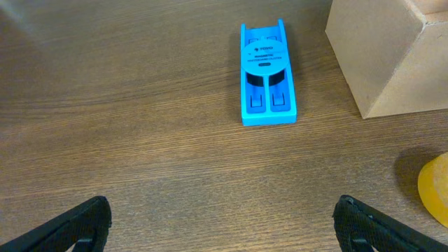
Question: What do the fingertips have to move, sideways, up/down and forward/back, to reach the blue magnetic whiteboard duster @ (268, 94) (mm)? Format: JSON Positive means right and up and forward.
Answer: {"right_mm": 44, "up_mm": 3, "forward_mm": 144}

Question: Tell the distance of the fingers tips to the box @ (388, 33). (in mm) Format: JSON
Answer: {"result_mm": 172}

